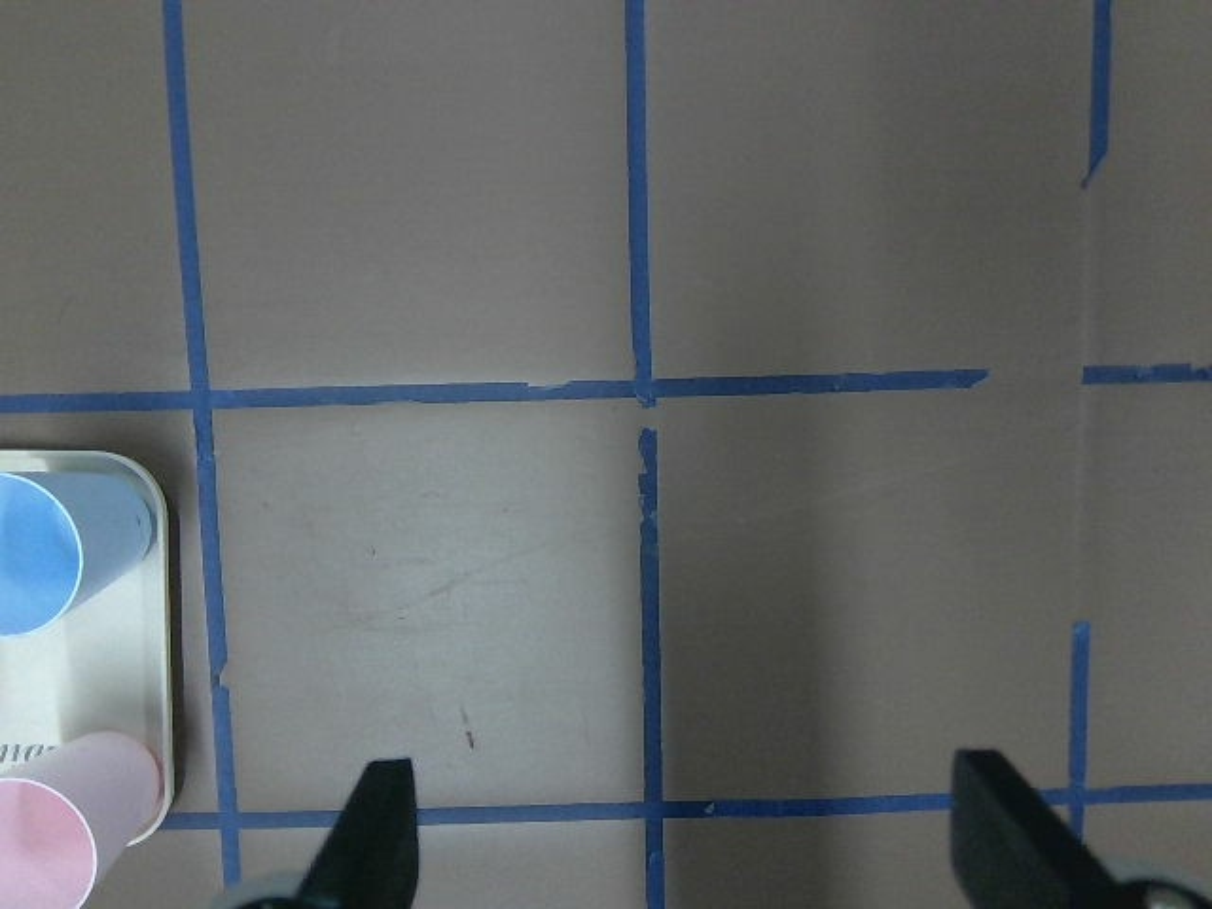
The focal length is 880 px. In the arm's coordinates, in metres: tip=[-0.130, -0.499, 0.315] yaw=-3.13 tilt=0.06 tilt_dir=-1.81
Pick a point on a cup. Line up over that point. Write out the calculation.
Cup: at (72, 529)
Where the gripper would land: (630, 529)
Gap right in the image ≈ -0.255 m
Gap up in the image ≈ 0.018 m
Image right, in the arm's axes = (cos(yaw), sin(yaw)) = (cos(-3.13), sin(-3.13)) = (-1.000, -0.012)
Image up, in the arm's axes = (-sin(yaw), cos(yaw)) = (0.012, -1.000)
Move = gap right · image right + gap up · image up = -0.255 · (-1.000, -0.012) + 0.018 · (0.012, -1.000) = (0.255, -0.015) m
Goal = tip + move = (-0.130, -0.499) + (0.255, -0.015) = (0.125, -0.514) m
Length of the move = √(0.255² + (-0.015)²) = 0.255 m
Lined up before moving (within 0.02 m)? 0.255 ≥ 0.02, so no
